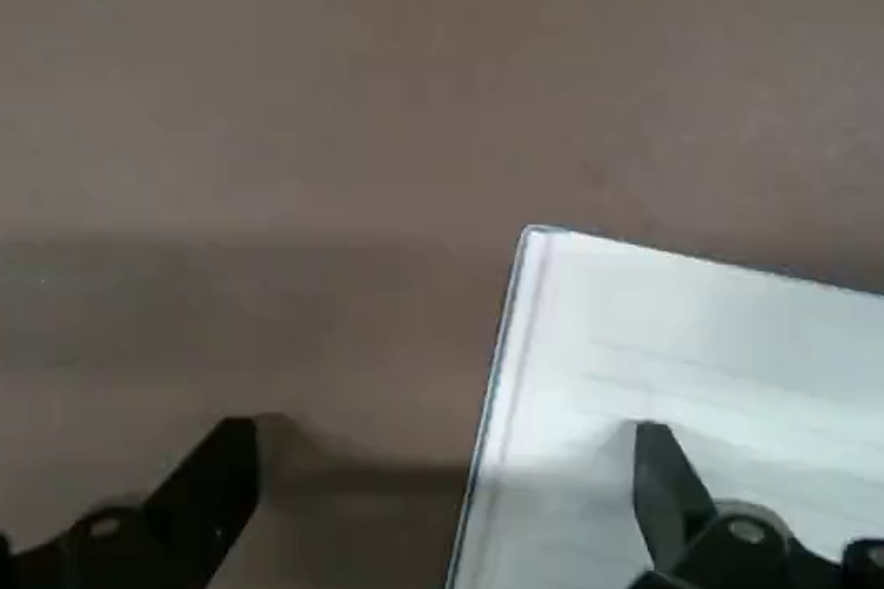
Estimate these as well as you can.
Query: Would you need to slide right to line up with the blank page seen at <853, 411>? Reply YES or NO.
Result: YES
